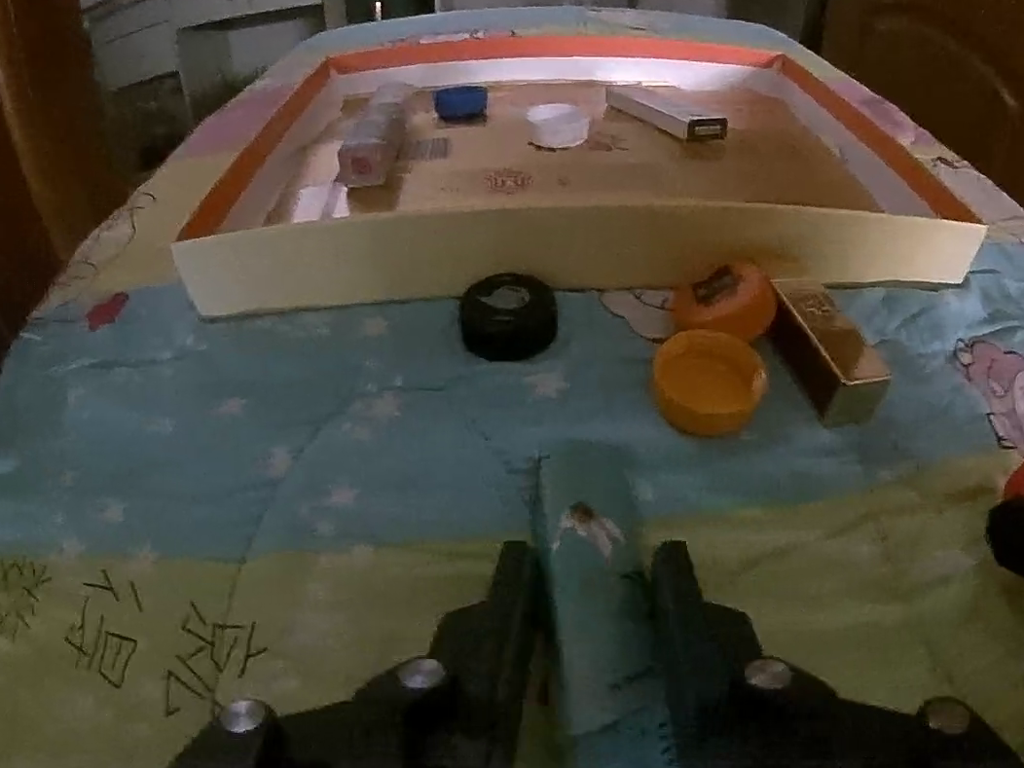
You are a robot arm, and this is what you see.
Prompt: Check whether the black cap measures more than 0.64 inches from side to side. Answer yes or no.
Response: yes

